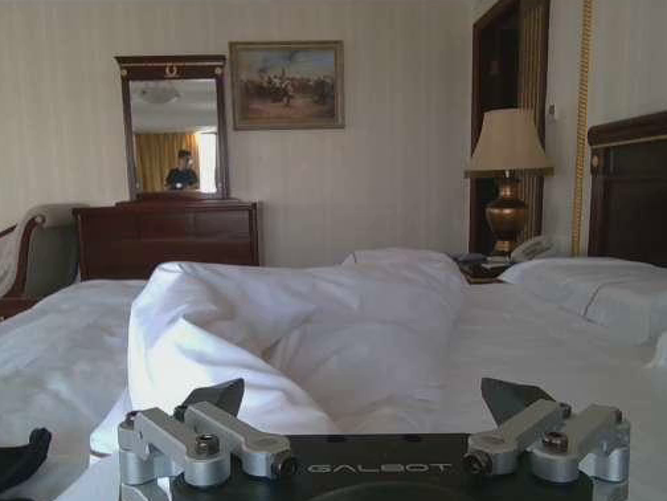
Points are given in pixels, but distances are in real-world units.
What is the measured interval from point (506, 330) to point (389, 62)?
2.85 metres

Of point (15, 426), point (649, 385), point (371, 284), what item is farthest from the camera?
point (649, 385)

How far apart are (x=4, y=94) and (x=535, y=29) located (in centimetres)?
345.9

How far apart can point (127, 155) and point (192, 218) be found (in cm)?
79.0

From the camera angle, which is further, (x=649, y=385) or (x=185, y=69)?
(x=185, y=69)

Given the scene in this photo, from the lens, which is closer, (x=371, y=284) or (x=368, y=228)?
(x=371, y=284)

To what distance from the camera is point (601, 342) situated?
50.27 inches

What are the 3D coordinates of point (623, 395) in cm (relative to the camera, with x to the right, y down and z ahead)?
(54.1, 27.0, 95.4)

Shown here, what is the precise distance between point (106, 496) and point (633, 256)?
2024 mm

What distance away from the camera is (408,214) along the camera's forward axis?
3.92m

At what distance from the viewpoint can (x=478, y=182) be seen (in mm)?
3783

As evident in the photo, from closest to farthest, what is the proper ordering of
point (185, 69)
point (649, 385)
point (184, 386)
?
point (184, 386)
point (649, 385)
point (185, 69)

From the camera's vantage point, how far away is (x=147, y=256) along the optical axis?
11.009 feet

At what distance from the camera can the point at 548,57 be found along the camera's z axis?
2655 millimetres

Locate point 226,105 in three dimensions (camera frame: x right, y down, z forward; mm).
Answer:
(-755, -1027, 3741)

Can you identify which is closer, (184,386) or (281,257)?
(184,386)

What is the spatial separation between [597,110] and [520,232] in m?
0.67

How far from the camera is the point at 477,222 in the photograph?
3830 millimetres

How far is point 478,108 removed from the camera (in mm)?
3721

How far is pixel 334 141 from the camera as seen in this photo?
3.83 metres

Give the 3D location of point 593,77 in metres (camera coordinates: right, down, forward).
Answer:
(1.116, -0.741, 2.246)

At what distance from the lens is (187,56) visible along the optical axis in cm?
362.2

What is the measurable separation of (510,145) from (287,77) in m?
1.85
